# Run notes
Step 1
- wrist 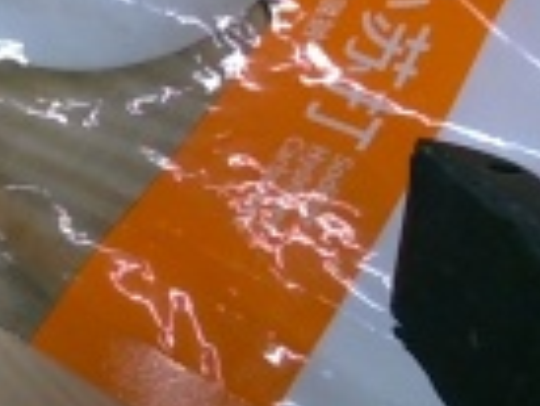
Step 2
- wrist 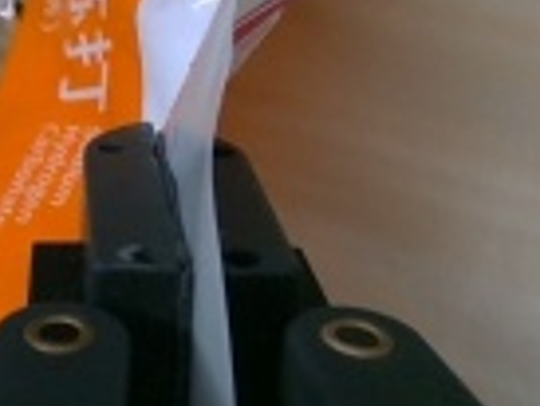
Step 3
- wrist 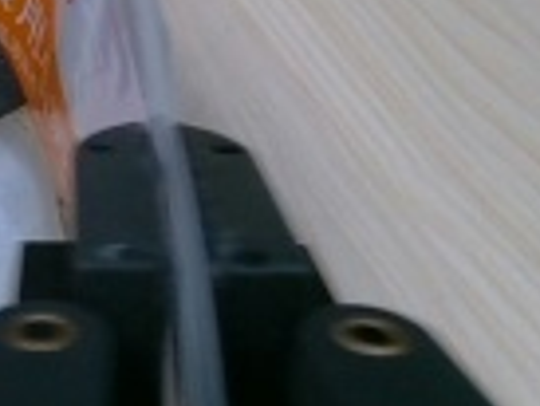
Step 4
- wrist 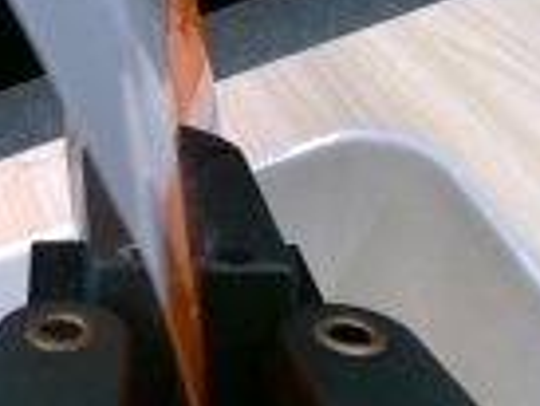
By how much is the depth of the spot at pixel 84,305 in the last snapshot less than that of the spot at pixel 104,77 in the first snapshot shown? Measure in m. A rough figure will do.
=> 0.08
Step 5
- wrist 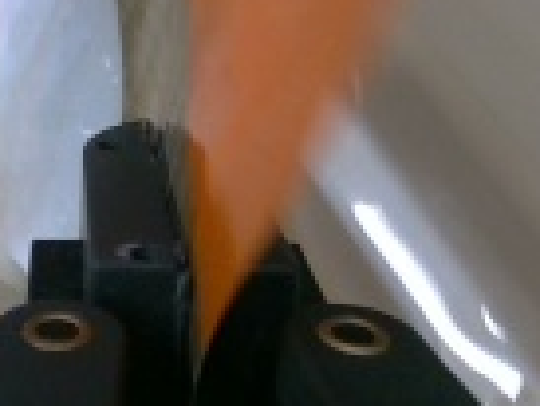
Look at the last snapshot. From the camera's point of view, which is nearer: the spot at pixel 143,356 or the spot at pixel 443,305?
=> spot at pixel 143,356
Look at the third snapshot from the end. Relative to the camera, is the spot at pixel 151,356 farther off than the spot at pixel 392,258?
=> no
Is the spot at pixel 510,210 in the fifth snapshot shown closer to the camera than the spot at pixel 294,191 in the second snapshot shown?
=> no
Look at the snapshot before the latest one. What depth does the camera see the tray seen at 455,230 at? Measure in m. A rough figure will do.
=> 0.23
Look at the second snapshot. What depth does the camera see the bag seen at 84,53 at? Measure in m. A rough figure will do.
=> 0.13
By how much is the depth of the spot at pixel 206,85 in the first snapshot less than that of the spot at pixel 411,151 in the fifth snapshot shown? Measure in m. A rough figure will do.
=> 0.05
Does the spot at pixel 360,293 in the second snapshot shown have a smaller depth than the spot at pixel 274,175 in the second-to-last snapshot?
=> yes
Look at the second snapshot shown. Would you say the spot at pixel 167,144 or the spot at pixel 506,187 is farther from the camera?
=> spot at pixel 506,187
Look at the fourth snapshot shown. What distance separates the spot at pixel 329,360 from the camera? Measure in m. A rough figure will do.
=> 0.07
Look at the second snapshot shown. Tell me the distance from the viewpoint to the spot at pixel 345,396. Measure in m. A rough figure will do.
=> 0.07
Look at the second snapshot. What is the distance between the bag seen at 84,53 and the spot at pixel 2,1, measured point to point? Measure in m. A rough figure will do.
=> 0.04
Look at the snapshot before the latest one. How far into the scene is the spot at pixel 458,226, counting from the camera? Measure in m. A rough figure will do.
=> 0.23
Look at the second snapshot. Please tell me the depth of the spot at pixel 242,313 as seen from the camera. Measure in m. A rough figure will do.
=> 0.08
